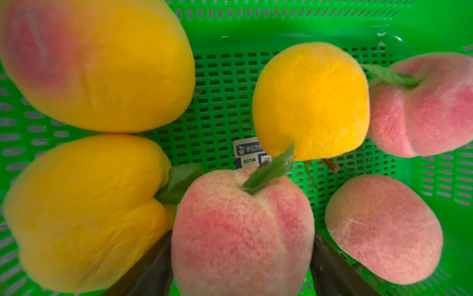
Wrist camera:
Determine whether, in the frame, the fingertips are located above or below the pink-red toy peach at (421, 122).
below
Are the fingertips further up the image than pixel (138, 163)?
no
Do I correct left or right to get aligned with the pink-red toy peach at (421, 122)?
right
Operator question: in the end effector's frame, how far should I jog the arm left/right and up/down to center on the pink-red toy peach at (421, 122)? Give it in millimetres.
129 to the right and 49 up
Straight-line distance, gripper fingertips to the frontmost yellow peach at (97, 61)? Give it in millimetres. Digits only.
104
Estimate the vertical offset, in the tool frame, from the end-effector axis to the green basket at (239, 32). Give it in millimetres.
105 up
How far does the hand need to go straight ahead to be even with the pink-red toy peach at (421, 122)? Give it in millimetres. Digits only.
50
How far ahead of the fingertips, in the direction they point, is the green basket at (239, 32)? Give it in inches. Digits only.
4
